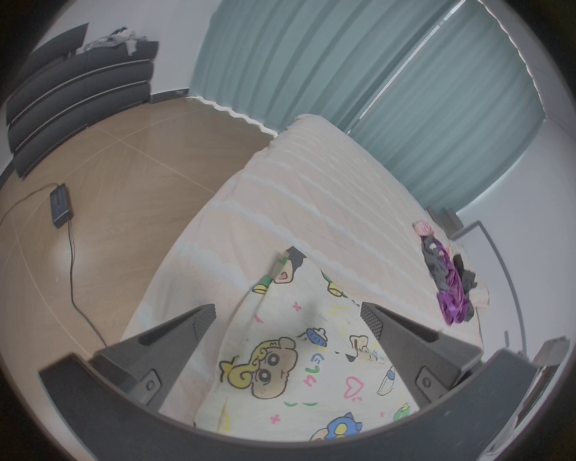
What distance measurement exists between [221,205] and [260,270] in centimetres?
10.3

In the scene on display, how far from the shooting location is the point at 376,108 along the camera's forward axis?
960 mm

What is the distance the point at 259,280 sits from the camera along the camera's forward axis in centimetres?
14.1

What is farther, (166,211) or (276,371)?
(166,211)

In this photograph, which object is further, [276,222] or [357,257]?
[357,257]

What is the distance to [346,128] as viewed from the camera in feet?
3.80

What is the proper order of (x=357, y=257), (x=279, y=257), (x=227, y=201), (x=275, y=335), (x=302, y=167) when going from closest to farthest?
(x=275, y=335), (x=279, y=257), (x=227, y=201), (x=357, y=257), (x=302, y=167)

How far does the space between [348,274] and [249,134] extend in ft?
4.64

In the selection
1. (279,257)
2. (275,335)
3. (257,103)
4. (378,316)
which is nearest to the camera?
(378,316)

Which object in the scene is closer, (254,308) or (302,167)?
(254,308)

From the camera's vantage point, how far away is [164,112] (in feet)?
2.79

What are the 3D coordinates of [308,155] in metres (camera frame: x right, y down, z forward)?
(0.055, -0.192, 0.377)

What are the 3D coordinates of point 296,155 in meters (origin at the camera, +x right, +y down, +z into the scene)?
(0.021, -0.179, 0.349)

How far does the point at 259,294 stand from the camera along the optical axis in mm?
123

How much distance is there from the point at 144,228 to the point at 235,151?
76.6 cm

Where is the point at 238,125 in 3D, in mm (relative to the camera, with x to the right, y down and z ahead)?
(-445, -962, 1226)

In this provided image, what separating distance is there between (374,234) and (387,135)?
133.1cm

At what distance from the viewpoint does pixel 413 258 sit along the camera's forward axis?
0.37m

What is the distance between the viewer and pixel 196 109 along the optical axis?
3.502 feet

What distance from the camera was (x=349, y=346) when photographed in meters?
0.12

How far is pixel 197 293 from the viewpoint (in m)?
0.12

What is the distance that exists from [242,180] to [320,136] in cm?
49.1

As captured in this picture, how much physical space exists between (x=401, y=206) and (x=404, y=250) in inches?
14.00
